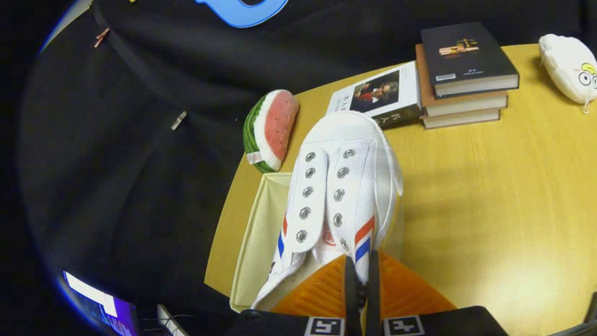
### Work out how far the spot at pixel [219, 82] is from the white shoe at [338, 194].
approx 917 millimeters

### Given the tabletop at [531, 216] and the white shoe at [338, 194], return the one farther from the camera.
Looks like the tabletop.

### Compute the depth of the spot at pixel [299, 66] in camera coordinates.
Looks like 781 millimeters.

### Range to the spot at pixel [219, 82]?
The spot at pixel [219, 82] sits about 883 millimeters away.

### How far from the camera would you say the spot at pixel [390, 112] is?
The camera is 434 millimeters from the spot at pixel [390, 112].

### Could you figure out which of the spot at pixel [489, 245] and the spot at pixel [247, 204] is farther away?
The spot at pixel [247, 204] is more distant.

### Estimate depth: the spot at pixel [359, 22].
I'd say 584 millimeters.

